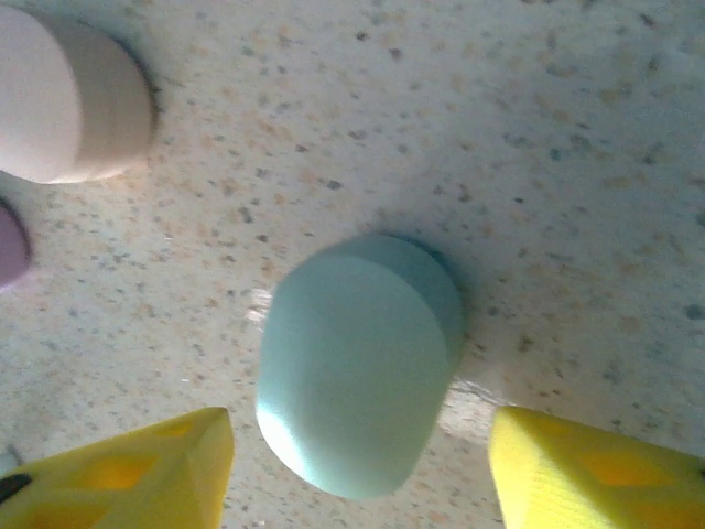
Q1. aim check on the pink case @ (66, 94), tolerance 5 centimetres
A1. No.

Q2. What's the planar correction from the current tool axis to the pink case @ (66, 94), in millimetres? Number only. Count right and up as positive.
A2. -67, 65

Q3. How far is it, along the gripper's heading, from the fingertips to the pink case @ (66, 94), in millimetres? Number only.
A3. 36

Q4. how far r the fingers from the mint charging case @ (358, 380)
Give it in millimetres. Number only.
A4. 19

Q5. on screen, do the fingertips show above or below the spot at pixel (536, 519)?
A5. Above.

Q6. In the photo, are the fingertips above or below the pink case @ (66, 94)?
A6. Below.

